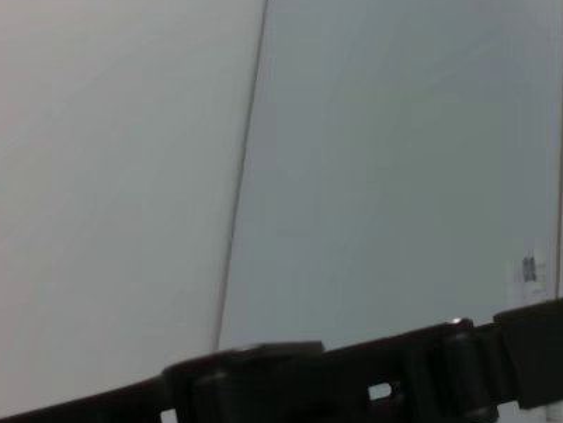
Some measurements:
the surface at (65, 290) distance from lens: 79.1 cm
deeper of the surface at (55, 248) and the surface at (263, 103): the surface at (263, 103)
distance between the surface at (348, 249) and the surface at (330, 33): 23.9 cm
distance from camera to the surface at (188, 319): 86.3 cm
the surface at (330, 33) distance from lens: 84.6 cm
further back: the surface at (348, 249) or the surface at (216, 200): the surface at (216, 200)
